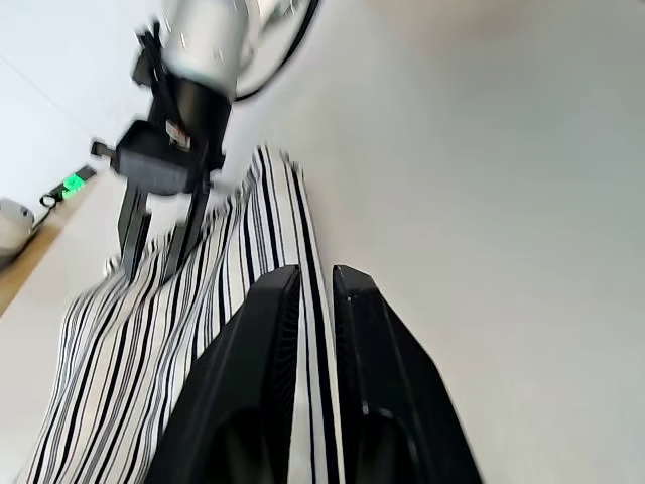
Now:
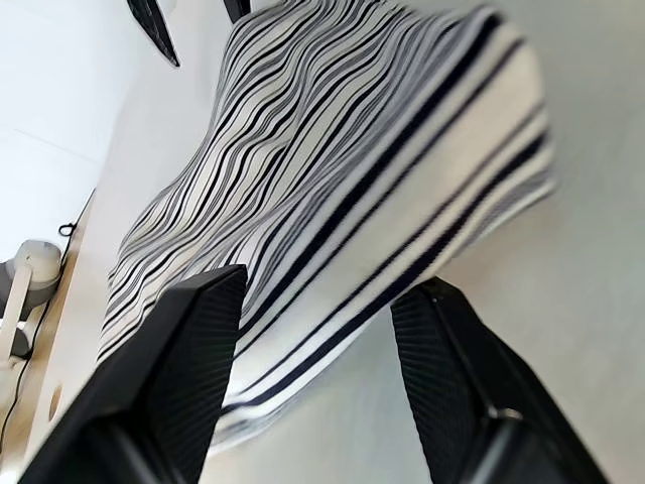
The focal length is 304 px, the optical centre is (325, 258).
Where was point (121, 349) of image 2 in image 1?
on the gripper
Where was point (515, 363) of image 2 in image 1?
on the gripper
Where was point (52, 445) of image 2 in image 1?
on the gripper
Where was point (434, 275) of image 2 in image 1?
moved
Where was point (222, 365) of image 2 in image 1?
on the gripper
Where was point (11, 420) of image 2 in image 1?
out of view
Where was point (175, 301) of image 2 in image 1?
on the gripper
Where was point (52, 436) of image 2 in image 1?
on the gripper
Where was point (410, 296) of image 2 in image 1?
on the gripper
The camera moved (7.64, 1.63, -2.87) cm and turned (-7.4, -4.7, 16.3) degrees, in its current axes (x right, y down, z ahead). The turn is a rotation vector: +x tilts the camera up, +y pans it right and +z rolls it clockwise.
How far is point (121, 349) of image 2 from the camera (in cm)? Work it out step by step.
Same point in image 1: it moves with the camera, so can't triangulate
Depth ≈ 5.8 cm
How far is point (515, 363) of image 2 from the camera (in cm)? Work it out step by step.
Same point in image 1: it moves with the camera, so can't triangulate
Depth ≈ 5.8 cm
